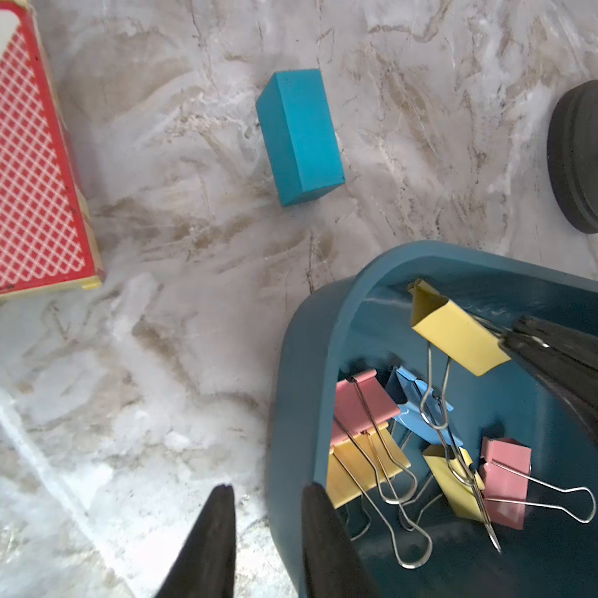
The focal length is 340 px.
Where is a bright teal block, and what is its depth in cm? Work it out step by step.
Position in the image: (293, 102)
Opposite edges: (265, 143), (333, 127)
Span in pixels = √((333 − 265)² + (143 − 127)²) = 70 px
Physical span ≈ 3.3 cm
Depth = focal length × physical span / span in pixels = 340 × 3.3 / 70 = 16.0 cm
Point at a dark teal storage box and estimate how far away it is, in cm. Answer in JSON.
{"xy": [347, 318], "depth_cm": 11.3}
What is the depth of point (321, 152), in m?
0.156
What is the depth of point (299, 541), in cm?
11.9
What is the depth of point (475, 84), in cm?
23.1
